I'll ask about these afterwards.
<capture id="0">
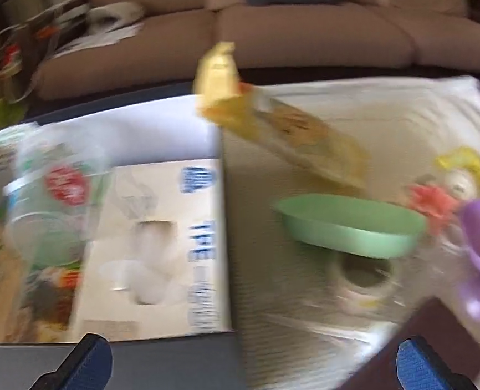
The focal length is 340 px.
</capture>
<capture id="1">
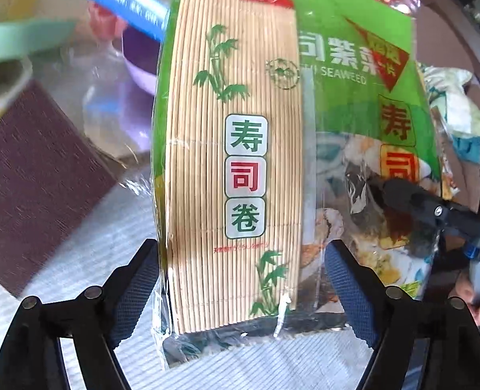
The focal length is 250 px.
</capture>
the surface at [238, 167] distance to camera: 11 centimetres
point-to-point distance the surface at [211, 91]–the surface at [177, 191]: 5 centimetres
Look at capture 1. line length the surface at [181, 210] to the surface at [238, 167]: 3 centimetres
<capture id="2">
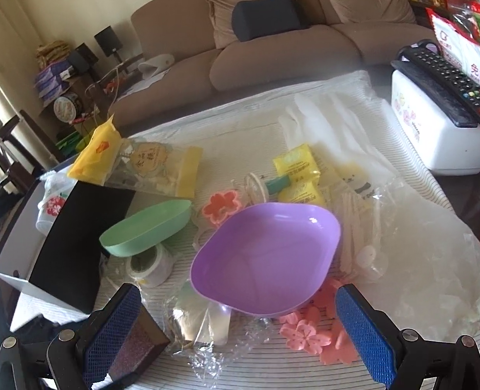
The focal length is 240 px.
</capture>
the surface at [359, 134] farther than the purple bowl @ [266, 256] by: 8 centimetres
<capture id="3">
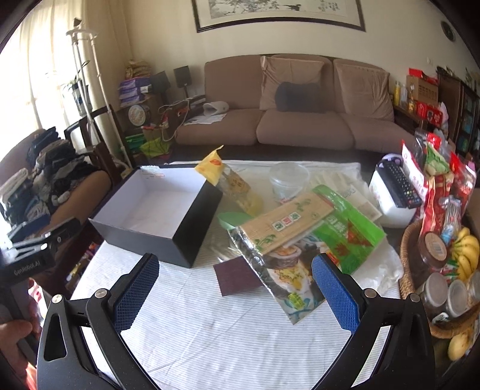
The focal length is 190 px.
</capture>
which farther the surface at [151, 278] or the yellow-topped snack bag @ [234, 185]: the yellow-topped snack bag @ [234, 185]
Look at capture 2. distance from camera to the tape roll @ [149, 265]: 26 centimetres
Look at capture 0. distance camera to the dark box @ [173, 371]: 15 centimetres
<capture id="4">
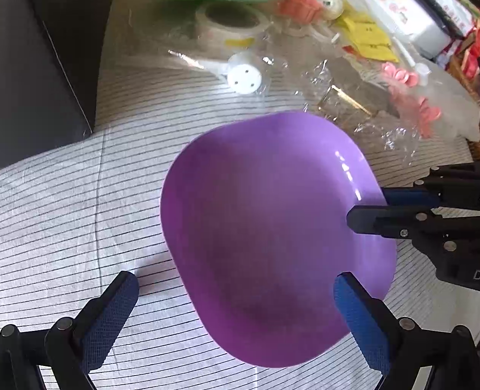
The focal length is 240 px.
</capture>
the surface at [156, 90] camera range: 15 centimetres
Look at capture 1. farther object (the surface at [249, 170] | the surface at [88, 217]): the surface at [88, 217]
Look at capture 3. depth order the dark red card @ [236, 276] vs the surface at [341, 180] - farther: the surface at [341, 180]
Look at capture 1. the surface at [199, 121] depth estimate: 10 centimetres
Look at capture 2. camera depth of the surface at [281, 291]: 19 centimetres
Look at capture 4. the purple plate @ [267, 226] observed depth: 14 centimetres
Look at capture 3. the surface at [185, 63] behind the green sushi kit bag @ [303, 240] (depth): 120 centimetres
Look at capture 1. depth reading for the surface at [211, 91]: 10 centimetres
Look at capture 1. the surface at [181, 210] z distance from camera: 10 centimetres
